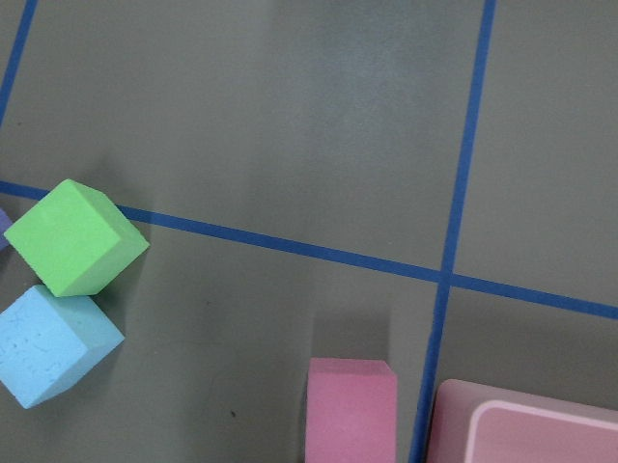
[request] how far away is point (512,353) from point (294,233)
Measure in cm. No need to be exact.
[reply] 20cm
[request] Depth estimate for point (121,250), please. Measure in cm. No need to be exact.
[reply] 33cm
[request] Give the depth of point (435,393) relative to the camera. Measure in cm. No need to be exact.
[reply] 36cm
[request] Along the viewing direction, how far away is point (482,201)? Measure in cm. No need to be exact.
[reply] 37cm
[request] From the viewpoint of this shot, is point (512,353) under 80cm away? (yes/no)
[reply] Yes
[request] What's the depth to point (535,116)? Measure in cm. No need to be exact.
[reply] 38cm
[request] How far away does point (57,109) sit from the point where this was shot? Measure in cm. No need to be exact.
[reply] 38cm
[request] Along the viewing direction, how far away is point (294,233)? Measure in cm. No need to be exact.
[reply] 37cm
